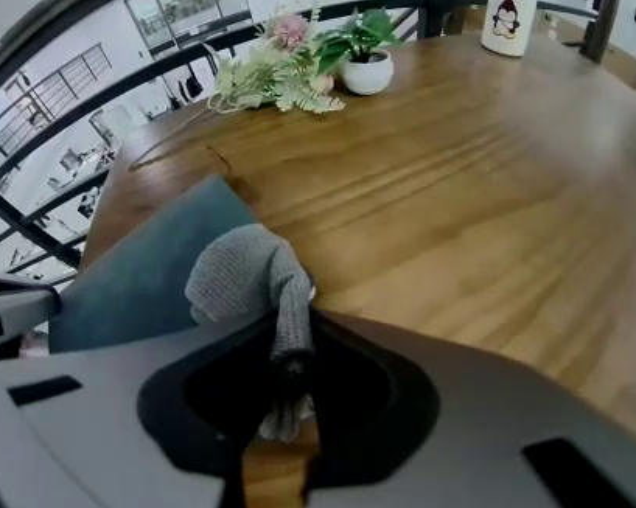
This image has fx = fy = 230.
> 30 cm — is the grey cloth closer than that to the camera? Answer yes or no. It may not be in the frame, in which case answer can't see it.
yes
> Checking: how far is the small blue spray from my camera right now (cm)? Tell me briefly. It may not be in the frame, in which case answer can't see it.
can't see it
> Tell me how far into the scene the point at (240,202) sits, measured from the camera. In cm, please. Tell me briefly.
I'd estimate 16.4 cm.
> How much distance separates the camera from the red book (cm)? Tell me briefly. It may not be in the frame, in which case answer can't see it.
can't see it
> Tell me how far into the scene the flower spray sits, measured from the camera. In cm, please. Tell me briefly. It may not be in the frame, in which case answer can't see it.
About 22.0 cm from the camera.
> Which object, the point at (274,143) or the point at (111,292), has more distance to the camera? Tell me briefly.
The point at (274,143) is deeper.
